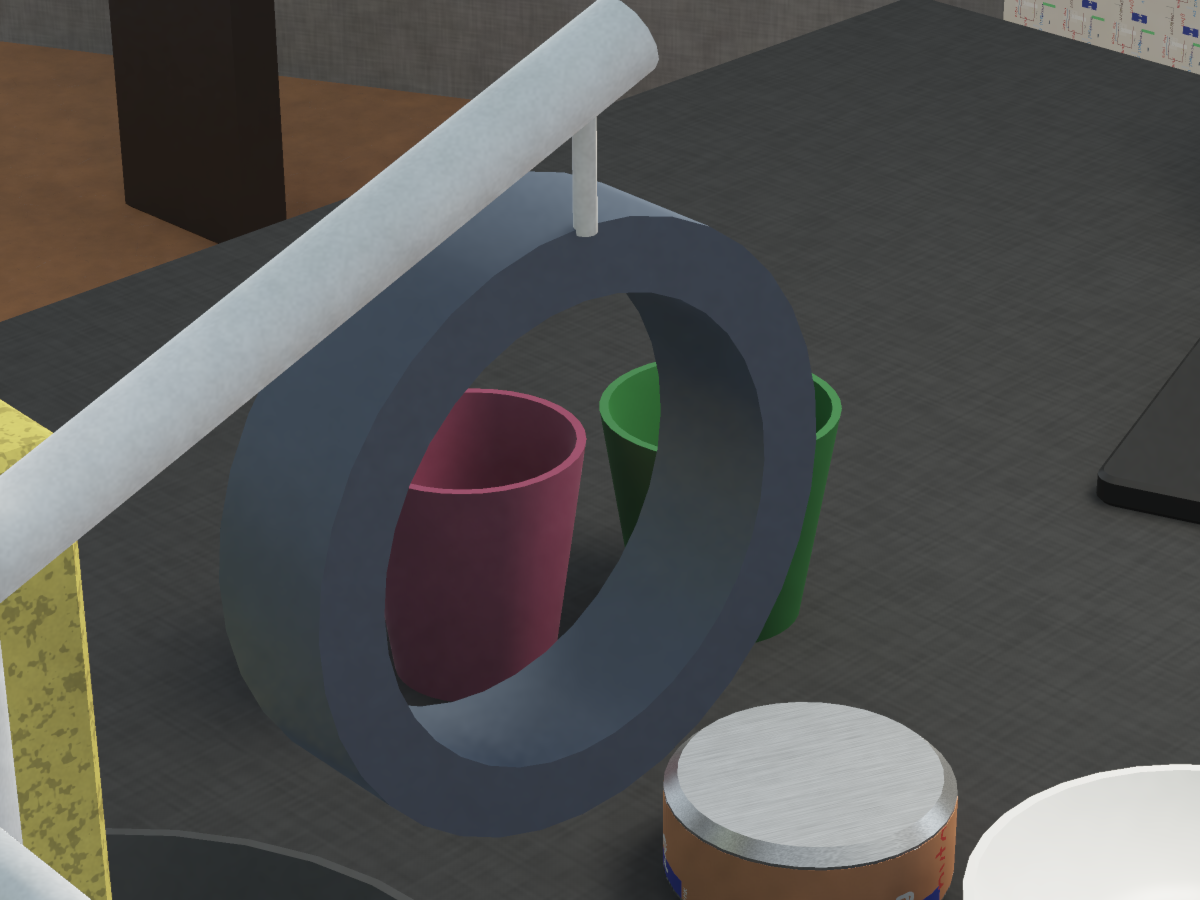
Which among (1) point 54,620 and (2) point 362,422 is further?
(1) point 54,620

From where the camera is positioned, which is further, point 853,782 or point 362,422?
point 853,782

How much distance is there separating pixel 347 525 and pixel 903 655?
1.961 feet

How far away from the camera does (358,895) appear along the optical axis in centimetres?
80.6

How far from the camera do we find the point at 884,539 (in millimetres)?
1070

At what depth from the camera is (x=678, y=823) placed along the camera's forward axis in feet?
2.81

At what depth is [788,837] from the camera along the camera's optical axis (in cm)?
84.1

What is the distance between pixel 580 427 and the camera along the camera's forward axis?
96.7 centimetres

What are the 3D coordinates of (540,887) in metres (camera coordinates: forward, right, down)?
(0.881, -0.017, 0.128)

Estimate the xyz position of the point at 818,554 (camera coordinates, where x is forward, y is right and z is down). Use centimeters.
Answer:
(106.0, 7.7, 3.7)

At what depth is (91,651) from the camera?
1004 mm

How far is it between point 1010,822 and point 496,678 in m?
0.19

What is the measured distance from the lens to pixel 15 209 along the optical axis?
12.634 feet

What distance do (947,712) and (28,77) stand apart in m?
3.51

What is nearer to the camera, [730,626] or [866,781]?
[730,626]

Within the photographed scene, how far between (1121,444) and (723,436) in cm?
65.1

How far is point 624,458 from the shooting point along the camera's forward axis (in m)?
0.98
